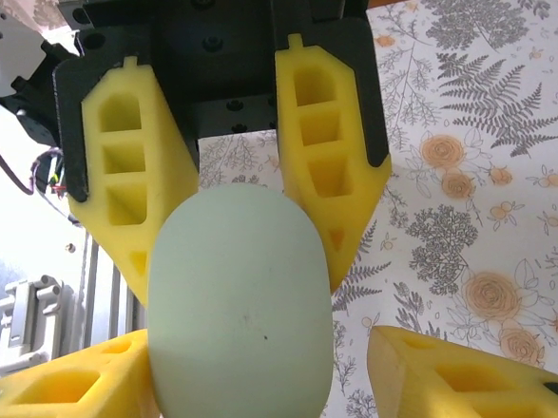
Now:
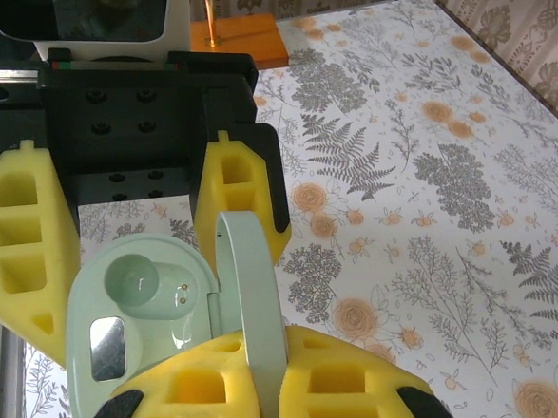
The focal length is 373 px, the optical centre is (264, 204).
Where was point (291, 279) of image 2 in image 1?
[414, 243]
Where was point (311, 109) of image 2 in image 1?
[450, 47]
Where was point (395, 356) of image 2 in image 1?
[544, 347]
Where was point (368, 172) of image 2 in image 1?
[522, 121]
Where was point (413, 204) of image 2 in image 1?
out of view
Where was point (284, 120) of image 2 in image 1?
[415, 61]
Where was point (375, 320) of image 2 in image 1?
[518, 300]
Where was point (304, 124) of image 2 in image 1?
[440, 65]
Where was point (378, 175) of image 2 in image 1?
[537, 125]
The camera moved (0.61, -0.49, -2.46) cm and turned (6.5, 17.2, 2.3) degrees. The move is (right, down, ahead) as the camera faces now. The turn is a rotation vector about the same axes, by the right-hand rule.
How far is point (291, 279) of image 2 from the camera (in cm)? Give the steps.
Same point in image 1: (414, 243)
Lens distortion: small
Corrected for the turn = (414, 243) rotated by (-6.5, -17.2, -2.3) degrees = (298, 279)
Disparity in x = 298 - 291 = 7 px, too small to triangulate
Depth ≈ 38.5 cm
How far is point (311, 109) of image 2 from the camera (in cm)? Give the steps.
Same point in image 1: (450, 47)
Lens distortion: small
Corrected for the turn = (450, 47) rotated by (-6.5, -17.2, -2.3) degrees = (316, 102)
Disparity in y = 102 - 109 = -7 px, too small to triangulate
Depth ≈ 52.1 cm
